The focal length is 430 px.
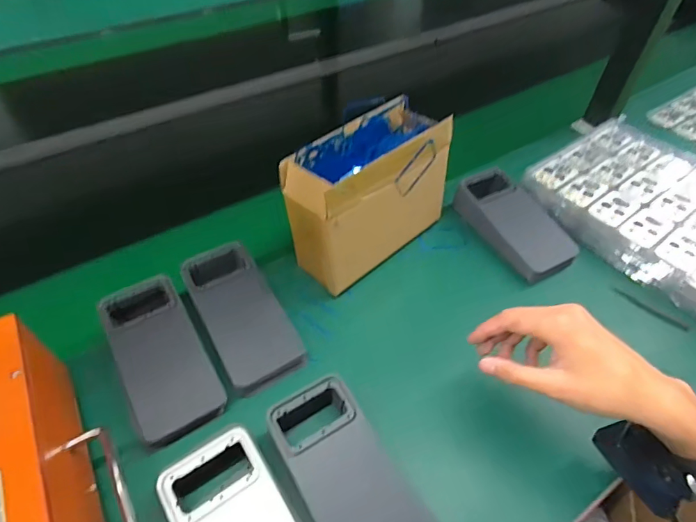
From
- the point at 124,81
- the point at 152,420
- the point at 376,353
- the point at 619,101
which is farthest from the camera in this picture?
the point at 124,81

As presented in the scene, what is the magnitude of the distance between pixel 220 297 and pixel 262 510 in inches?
8.42

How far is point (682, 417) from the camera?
29.9 centimetres

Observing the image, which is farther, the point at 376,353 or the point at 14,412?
the point at 376,353

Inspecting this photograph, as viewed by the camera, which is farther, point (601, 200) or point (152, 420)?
point (601, 200)

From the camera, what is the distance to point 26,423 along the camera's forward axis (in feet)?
0.974

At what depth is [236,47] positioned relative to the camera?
4.815 feet

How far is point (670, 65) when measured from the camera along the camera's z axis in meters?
0.832

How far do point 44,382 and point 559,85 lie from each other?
2.862 feet

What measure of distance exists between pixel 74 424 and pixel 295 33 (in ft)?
4.412

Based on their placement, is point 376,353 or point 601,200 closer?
point 376,353

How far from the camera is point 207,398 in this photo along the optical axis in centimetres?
40.0

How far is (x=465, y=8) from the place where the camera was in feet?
5.777

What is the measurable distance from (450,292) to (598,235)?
0.200m

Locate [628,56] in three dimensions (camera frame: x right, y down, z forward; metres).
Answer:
(0.423, -0.308, 0.652)

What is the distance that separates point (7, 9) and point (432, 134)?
1.501 m

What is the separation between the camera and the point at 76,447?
34.6 centimetres

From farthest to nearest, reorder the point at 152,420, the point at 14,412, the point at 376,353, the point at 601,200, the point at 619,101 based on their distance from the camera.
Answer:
the point at 619,101
the point at 601,200
the point at 376,353
the point at 152,420
the point at 14,412

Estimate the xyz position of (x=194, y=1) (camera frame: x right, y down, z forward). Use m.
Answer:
(-0.540, -0.912, 1.519)

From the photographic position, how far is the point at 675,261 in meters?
0.490

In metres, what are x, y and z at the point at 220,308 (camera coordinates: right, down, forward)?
(-0.134, 0.050, 0.454)

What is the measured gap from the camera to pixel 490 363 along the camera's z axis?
35.6 cm

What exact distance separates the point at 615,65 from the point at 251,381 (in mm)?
710
